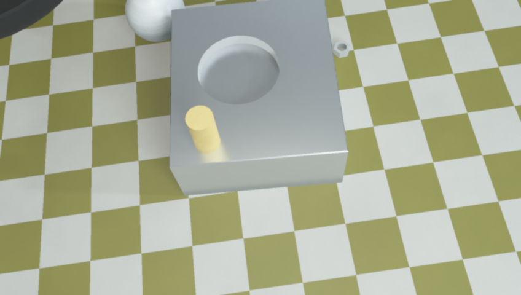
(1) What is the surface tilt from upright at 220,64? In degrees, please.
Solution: 90°
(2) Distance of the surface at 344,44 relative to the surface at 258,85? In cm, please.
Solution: 8.1cm
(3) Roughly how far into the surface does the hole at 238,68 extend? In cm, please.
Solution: 0.7cm
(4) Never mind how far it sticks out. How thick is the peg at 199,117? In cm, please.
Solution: 1.4cm
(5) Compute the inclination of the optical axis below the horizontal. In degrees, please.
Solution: 64°
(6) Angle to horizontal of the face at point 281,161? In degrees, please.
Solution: 90°
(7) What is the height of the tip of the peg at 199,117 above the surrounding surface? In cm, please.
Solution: 2.7cm
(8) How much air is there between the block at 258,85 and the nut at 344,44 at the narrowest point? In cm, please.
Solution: 0.6cm
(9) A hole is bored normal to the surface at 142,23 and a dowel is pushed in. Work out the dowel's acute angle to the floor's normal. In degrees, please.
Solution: 64°
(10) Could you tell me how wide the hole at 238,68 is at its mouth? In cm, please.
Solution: 4.7cm
